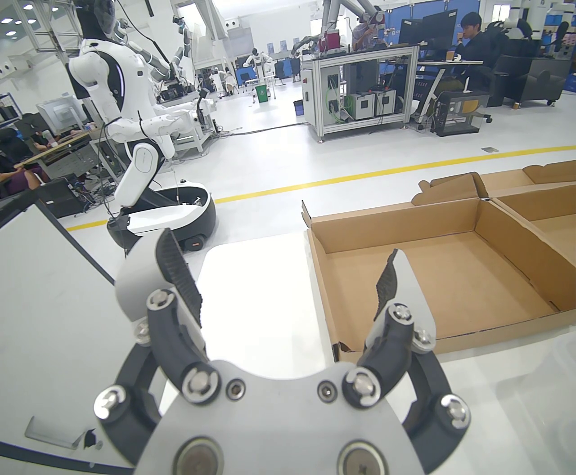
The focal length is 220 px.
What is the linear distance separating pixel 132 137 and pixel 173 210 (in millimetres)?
523

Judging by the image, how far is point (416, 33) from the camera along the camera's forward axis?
7.632 feet

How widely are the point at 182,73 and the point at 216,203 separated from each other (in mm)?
2838

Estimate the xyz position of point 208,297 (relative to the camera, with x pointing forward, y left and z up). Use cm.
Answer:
(39.4, 13.3, -10.4)

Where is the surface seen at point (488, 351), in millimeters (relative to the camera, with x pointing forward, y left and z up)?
(242, -252, -135)

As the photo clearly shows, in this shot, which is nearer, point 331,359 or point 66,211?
point 331,359

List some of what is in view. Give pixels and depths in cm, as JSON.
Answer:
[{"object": "desk", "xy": [465, 62], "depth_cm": 210.7}, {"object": "green bin", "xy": [262, 94], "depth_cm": 606.6}, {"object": "metal rack", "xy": [355, 96], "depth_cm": 264.3}]

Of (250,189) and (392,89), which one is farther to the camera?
(392,89)

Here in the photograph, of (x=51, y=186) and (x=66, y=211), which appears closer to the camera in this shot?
(x=51, y=186)

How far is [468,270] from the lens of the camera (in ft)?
1.084

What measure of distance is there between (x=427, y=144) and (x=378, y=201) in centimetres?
130.5

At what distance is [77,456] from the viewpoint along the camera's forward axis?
348 millimetres

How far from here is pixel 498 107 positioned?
9.372 ft

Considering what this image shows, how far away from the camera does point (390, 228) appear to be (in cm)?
39.6

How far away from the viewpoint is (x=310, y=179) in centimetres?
218.0

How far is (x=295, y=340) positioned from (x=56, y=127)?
14.434 ft

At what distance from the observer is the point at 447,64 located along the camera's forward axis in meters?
2.093

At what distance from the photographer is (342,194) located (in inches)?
74.10
